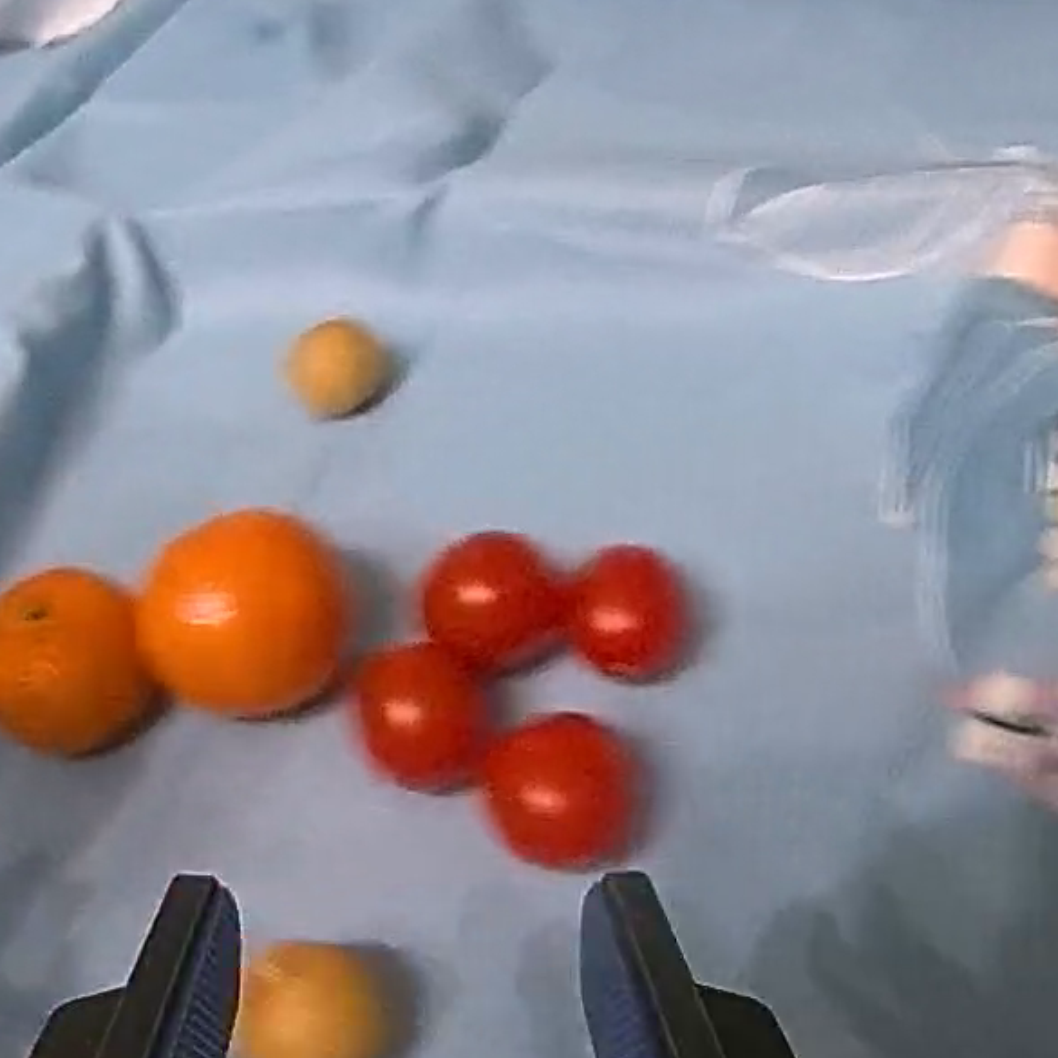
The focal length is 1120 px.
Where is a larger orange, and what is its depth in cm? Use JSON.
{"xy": [239, 612], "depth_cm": 22.3}
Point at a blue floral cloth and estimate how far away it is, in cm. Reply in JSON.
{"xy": [762, 212], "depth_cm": 28.5}
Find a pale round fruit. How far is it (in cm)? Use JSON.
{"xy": [310, 1020], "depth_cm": 17.6}
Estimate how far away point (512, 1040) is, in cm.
18.4
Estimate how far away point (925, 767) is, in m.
0.192
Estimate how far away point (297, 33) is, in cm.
44.3
